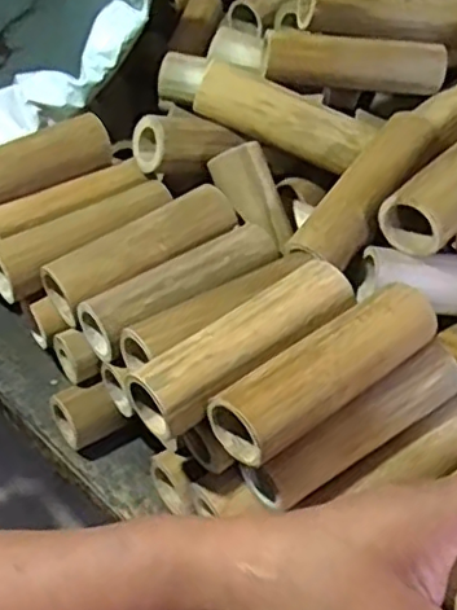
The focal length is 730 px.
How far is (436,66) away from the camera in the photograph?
29.42 inches

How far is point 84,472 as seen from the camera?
646mm

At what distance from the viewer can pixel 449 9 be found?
0.732m

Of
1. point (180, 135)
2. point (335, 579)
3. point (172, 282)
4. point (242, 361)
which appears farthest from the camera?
point (180, 135)

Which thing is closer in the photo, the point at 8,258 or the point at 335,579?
the point at 335,579

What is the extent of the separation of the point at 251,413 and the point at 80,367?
0.710 feet

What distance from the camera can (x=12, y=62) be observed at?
1135 mm

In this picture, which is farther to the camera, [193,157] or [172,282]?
[193,157]

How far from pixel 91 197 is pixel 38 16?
63.8 cm

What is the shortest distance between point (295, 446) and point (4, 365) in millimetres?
359

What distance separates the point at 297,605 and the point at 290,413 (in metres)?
0.208

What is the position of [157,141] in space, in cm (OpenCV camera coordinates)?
(-7.0, -15.8, 71.3)

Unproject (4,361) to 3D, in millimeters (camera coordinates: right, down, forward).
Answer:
(-228, 58, 733)

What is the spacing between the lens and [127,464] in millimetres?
645

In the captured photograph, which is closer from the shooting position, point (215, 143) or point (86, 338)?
point (86, 338)

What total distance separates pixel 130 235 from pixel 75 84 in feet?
0.956

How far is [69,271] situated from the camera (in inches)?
24.57

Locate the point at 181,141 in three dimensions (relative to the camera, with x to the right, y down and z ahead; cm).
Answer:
(-4.5, -15.7, 70.7)

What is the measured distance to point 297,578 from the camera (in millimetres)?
275

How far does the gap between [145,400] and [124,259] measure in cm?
15.5

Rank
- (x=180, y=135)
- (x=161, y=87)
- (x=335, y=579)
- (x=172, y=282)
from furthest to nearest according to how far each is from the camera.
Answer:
(x=161, y=87) → (x=180, y=135) → (x=172, y=282) → (x=335, y=579)

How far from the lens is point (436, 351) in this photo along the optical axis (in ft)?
1.841

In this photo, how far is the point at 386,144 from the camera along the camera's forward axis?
67.5 centimetres
